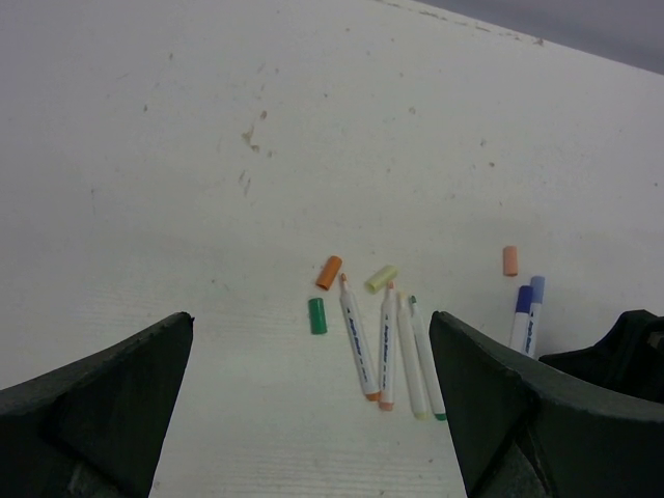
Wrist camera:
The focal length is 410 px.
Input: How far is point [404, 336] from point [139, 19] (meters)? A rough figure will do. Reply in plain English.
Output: Straight-line distance, point [404, 336] to point [139, 19]: 0.39 m.
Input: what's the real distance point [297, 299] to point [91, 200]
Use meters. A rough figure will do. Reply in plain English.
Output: The distance of point [297, 299] from point [91, 200] is about 0.19 m.
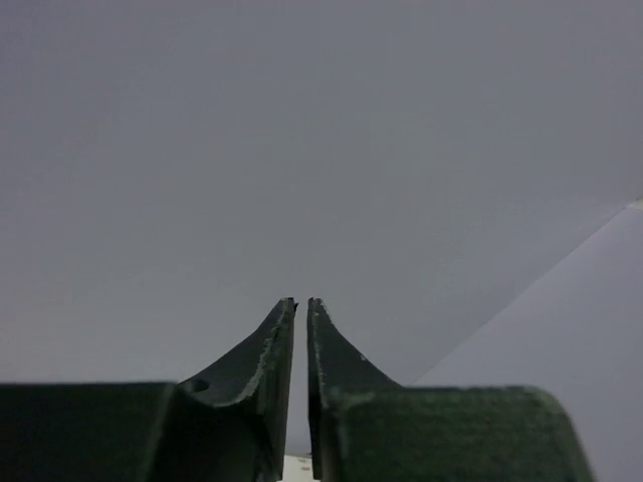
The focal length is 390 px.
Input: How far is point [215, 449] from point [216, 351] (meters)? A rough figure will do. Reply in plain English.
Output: Straight-line distance, point [215, 449] to point [216, 351]: 0.64 m.
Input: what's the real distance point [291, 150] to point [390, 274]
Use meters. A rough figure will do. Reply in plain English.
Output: The distance of point [291, 150] from point [390, 274] is about 0.30 m.
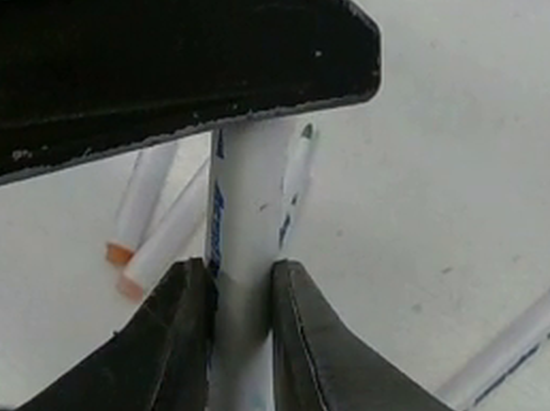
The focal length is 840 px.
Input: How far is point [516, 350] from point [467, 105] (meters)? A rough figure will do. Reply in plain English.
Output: Straight-line distance, point [516, 350] to point [467, 105]: 0.10 m.
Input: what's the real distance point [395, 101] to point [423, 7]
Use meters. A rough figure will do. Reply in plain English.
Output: The distance of point [395, 101] from point [423, 7] is about 0.05 m.
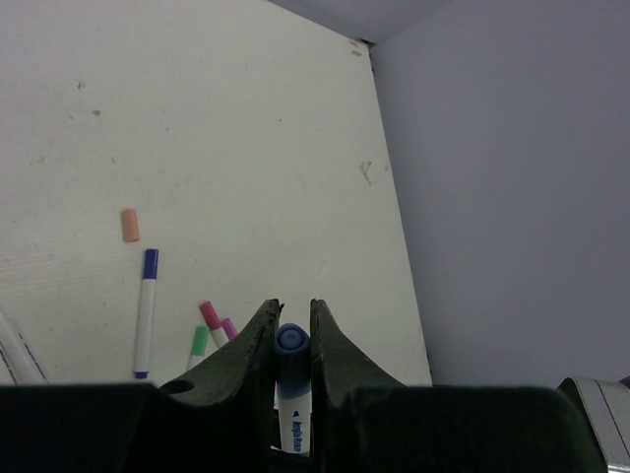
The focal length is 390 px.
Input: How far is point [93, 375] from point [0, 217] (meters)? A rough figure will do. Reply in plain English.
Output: Straight-line distance, point [93, 375] to point [0, 217]: 0.15 m.
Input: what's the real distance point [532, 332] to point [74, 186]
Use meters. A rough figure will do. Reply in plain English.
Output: The distance of point [532, 332] from point [74, 186] is about 0.72 m.
